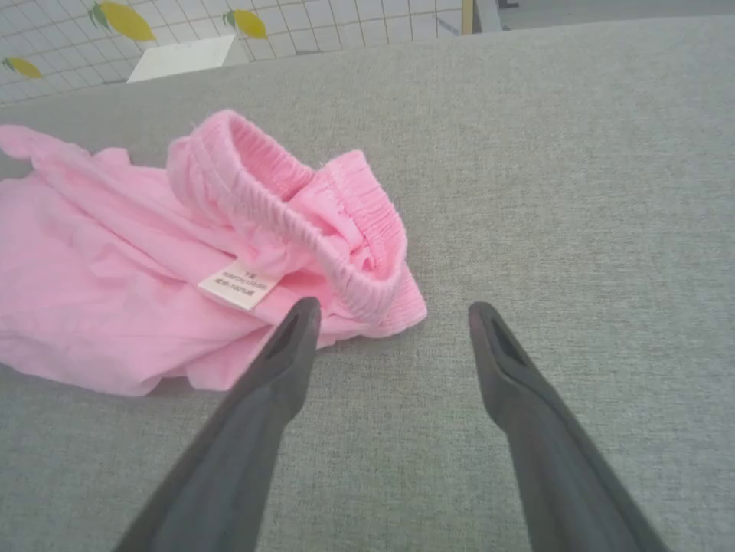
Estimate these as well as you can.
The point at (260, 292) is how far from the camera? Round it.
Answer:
approx. 14 cm
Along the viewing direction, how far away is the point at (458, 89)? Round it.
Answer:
approx. 24 cm
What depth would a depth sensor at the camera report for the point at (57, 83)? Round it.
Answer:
approx. 92 cm
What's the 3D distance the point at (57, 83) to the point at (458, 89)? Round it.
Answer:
approx. 113 cm
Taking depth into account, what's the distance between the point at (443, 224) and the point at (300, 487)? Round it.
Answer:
approx. 13 cm
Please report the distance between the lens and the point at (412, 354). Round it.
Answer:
approx. 16 cm
